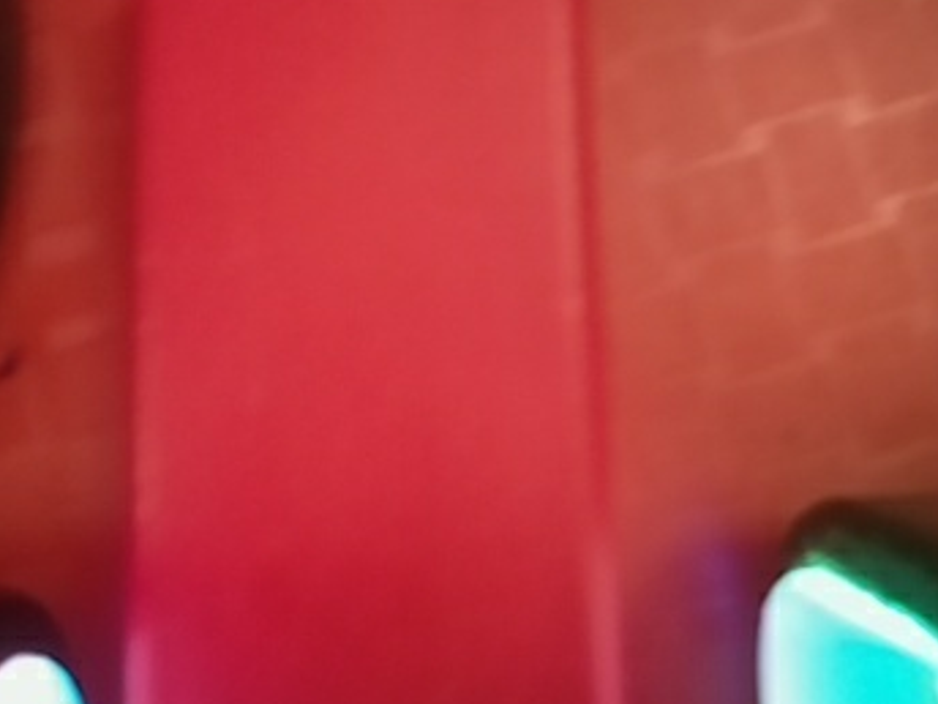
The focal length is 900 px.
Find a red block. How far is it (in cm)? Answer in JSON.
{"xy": [369, 388], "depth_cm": 5.3}
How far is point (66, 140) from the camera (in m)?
0.066
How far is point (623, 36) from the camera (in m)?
0.066
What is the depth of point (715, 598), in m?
0.060
